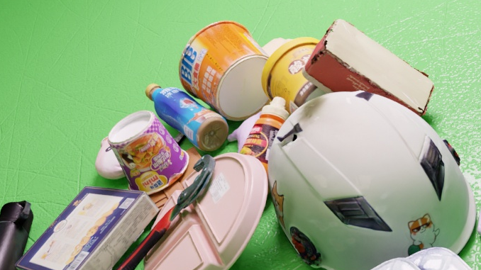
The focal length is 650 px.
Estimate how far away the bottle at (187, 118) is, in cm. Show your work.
Edges: (149, 85), (223, 144)
Real size ≈ 16.4 cm
Apparent size = √((223 − 149)² + (144 − 85)²) = 95 px
Depth = focal length × real size ÷ apparent size = 650 × 16.4 ÷ 95 = 112.2 cm
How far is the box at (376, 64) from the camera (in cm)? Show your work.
Edges: (317, 42), (424, 114)
Real size ≈ 17.7 cm
Apparent size = √((424 − 317)² + (114 − 42)²) = 129 px
Depth = focal length × real size ÷ apparent size = 650 × 17.7 ÷ 129 = 89.2 cm
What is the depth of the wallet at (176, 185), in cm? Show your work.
Edges: (199, 152), (155, 205)
Real size ≈ 10.9 cm
Apparent size = √((199 − 155)² + (205 − 152)²) = 69 px
Depth = focal length × real size ÷ apparent size = 650 × 10.9 ÷ 69 = 102.7 cm
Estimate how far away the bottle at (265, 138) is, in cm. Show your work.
Edges: (282, 98), (248, 155)
Real size ≈ 9.7 cm
Apparent size = √((282 − 248)² + (155 − 98)²) = 66 px
Depth = focal length × real size ÷ apparent size = 650 × 9.7 ÷ 66 = 95.5 cm
